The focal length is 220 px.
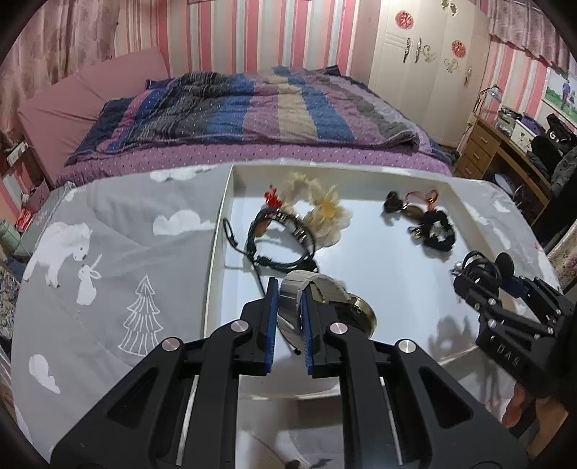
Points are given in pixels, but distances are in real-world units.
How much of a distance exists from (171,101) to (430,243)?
1.553 metres

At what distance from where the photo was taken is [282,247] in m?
0.223

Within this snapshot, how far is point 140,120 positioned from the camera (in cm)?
98.3

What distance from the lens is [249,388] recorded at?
0.442ft

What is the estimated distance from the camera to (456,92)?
166.3cm

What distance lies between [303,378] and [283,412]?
3.3 cm

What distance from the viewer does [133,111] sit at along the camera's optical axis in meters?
0.973

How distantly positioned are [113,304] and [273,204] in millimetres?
204

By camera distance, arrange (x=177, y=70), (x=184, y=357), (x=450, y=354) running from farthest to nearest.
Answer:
(x=177, y=70) → (x=450, y=354) → (x=184, y=357)

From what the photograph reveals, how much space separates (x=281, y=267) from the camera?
0.653 ft

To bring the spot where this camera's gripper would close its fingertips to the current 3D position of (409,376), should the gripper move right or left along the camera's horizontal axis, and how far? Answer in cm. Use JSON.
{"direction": "right", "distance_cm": 3.6}

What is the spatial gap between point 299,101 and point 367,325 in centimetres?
131.1

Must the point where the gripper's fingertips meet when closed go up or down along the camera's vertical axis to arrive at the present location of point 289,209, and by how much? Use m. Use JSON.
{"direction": "up", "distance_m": 0.057}

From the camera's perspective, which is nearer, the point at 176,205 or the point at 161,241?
the point at 161,241

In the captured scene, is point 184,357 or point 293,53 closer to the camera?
point 184,357

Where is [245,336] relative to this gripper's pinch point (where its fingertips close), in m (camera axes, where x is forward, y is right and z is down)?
(-0.059, -0.015, 0.003)

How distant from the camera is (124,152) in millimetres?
822

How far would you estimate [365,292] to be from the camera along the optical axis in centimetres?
19.7

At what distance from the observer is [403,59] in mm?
1493

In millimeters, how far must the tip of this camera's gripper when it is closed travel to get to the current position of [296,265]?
69

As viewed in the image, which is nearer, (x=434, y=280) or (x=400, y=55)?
(x=434, y=280)

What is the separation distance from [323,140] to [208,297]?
0.871 metres

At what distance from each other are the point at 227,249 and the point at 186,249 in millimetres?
43

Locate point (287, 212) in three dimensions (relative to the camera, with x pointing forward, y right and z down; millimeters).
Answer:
(227, 0, -18)

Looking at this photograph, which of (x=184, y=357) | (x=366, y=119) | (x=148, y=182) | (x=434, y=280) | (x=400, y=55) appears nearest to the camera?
(x=184, y=357)

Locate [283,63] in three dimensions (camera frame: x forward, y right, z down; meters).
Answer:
(2.038, -0.046, -1.915)

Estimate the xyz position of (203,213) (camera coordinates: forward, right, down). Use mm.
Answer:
(242, -97, -19)
